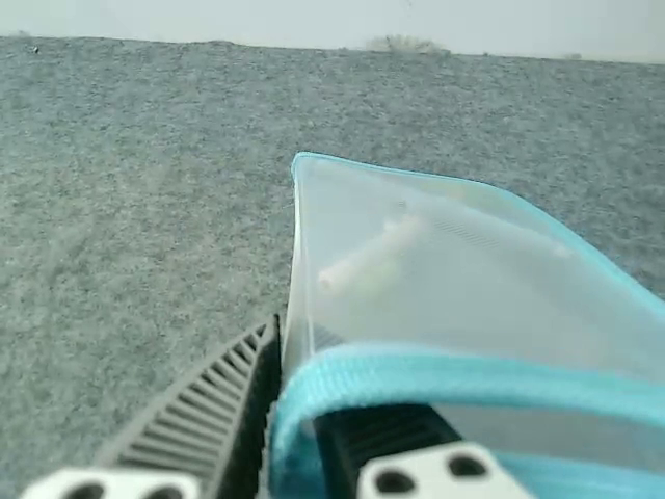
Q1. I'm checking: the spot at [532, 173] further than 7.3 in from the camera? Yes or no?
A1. yes

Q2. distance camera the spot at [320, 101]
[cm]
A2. Looks like 33.0 cm.

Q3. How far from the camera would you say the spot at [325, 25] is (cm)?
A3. Looks like 36.3 cm.

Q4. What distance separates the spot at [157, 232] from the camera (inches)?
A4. That's 9.8 in.

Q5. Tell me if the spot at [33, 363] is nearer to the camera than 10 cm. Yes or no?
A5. no

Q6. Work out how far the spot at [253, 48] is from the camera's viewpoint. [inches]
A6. The camera is 14.5 in from the spot at [253, 48].

